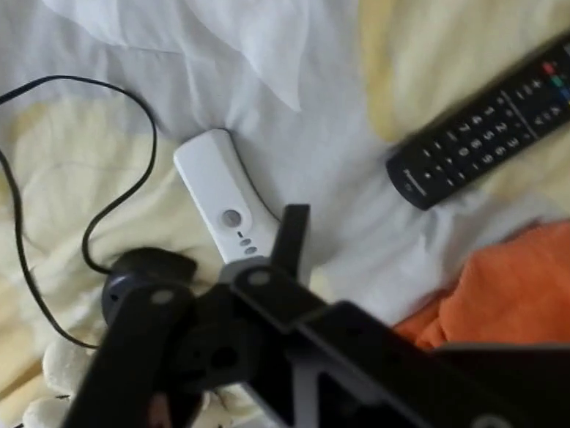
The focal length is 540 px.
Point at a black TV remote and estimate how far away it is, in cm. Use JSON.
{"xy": [537, 98], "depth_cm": 36.4}
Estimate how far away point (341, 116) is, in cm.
40.3
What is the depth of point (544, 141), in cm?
38.6
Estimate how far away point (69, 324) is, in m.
0.522
